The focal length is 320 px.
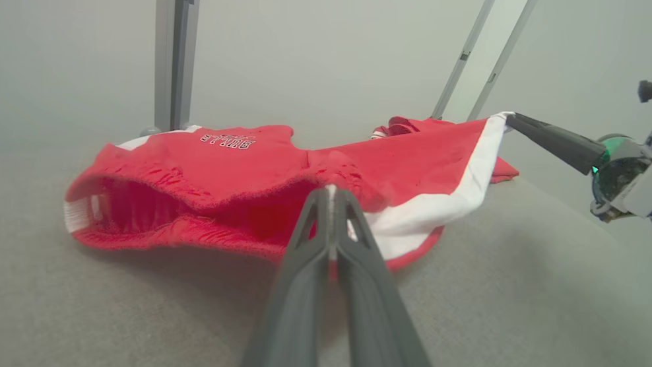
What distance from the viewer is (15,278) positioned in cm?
18.6

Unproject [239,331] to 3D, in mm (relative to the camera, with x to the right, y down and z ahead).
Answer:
(-51, 88, 195)

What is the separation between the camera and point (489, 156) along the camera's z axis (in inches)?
10.05

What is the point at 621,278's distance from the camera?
0.40 metres

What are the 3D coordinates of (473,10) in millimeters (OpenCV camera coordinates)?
(527, -619, 1114)

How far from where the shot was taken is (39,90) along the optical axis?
0.49 meters

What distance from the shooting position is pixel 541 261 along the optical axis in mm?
372

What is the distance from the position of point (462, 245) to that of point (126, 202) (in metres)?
0.30

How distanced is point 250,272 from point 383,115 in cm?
98.3

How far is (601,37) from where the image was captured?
88.9 cm

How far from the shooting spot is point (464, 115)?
1287mm

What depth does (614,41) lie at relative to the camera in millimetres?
868

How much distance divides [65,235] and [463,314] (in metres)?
0.30

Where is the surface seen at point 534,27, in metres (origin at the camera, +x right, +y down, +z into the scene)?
(0.690, -0.518, 1.022)

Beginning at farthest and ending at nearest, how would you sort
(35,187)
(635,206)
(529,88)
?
(529,88) → (35,187) → (635,206)

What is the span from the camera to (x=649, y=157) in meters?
0.22

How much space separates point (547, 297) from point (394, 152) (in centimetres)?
22.1

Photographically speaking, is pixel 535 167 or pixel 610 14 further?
pixel 535 167

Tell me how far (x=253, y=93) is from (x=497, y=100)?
913 millimetres

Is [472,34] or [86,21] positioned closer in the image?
[86,21]

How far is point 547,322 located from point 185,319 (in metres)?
0.30

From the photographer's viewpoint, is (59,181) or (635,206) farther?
(59,181)

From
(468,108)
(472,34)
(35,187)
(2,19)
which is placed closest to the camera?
(35,187)
